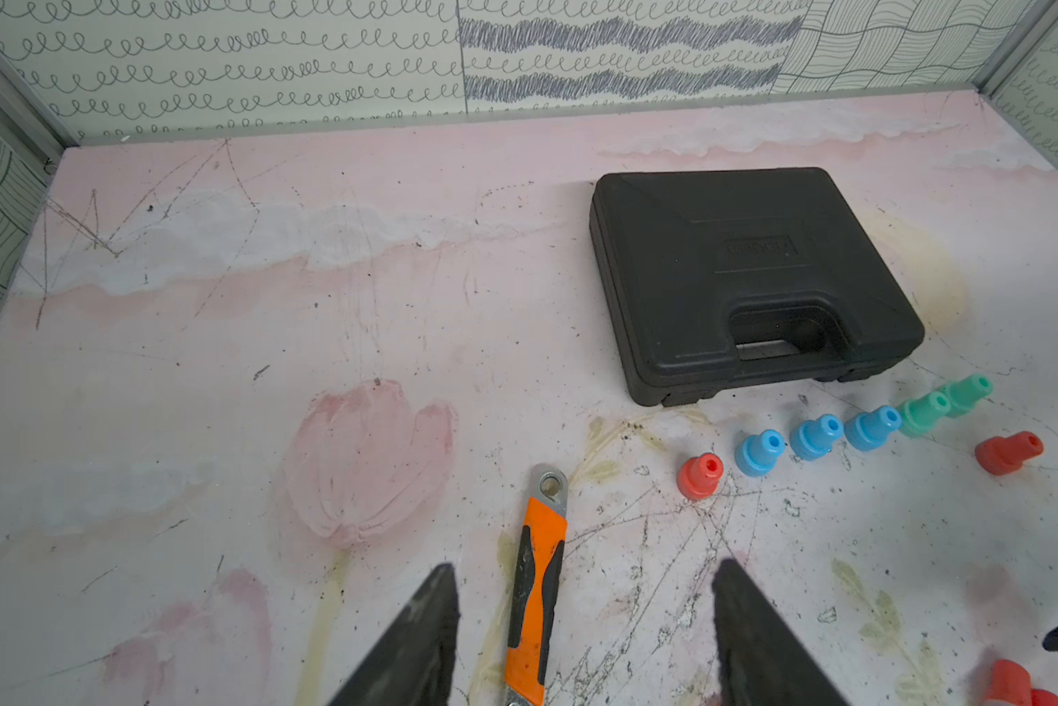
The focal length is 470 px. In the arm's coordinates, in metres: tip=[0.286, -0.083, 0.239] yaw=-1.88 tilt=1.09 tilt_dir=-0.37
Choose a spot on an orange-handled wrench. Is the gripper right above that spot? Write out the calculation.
Orange-handled wrench: pixel (534, 604)
Going straight down, the gripper lands at: (544, 648)
Offset right in the image ≈ -0.008 m
Offset up in the image ≈ 0.021 m
Image right, in the arm's axes = (cos(yaw), sin(yaw)) = (cos(-1.88), sin(-1.88)) = (-0.304, -0.953)
Image up, in the arm's axes = (-sin(yaw), cos(yaw)) = (0.953, -0.304)
Move = offset right × image right + offset up × image up = -0.008 × (-0.304, -0.953) + 0.021 × (0.953, -0.304) = (0.022, 0.001) m
New position = tip + move = (0.286, -0.083) + (0.022, 0.001) = (0.308, -0.082) m
Distance to move = √(0.022² + 0.001²) = 0.022 m
Lined up (within 0.02 m)? 0.022 ≥ 0.02, so no
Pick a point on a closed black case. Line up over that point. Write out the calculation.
Closed black case: pixel (749, 272)
Going straight down, the gripper lands at: (544, 648)
Offset right in the image ≈ 0.145 m
Offset up in the image ≈ 0.228 m
Image right, in the arm's axes = (cos(yaw), sin(yaw)) = (cos(-1.88), sin(-1.88)) = (-0.304, -0.953)
Image up, in the arm's axes = (-sin(yaw), cos(yaw)) = (0.953, -0.304)
Move = offset right × image right + offset up × image up = 0.145 × (-0.304, -0.953) + 0.228 × (0.953, -0.304) = (0.173, -0.207) m
New position = tip + move = (0.286, -0.083) + (0.173, -0.207) = (0.459, -0.290) m
Distance to move = √(0.173² + (-0.207)²) = 0.270 m
Lined up before the move (within 0.02 m)? 0.270 ≥ 0.02, so no
